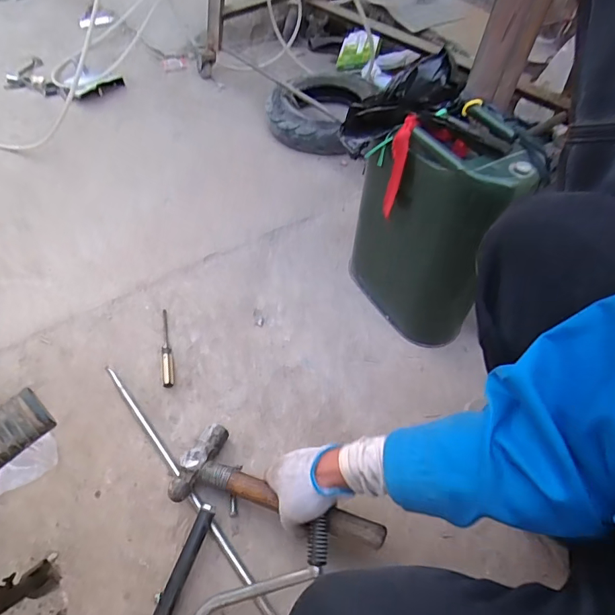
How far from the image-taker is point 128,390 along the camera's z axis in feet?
2.45

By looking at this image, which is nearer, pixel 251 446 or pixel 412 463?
pixel 412 463

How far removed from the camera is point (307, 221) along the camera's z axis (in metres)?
1.03

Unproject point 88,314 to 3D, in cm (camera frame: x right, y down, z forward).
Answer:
(-43.3, 1.5, 84.0)

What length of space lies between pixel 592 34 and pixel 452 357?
0.66 m

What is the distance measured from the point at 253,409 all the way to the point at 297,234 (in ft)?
1.44

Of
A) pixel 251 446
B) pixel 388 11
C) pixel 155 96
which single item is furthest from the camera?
pixel 388 11

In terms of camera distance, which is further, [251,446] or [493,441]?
[251,446]

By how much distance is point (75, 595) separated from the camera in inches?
22.66

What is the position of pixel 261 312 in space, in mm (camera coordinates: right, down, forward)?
(-93, 10, 865)

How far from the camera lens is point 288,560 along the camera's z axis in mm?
590

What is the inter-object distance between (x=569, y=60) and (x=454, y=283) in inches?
32.45

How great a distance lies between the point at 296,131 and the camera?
3.903 ft

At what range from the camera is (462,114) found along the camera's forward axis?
0.65 m

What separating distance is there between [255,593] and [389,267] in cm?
53.6

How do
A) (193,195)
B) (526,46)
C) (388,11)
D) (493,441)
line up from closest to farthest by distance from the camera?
(493,441) → (526,46) → (193,195) → (388,11)

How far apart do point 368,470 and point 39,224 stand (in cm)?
95.3

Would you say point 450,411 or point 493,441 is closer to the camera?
point 493,441

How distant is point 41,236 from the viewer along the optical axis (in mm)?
969

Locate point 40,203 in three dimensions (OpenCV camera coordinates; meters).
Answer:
(-0.661, -0.258, 1.050)

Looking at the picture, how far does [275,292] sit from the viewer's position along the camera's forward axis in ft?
2.92

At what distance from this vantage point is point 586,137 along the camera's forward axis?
2.268 ft

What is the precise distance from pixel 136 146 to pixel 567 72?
1.12 meters
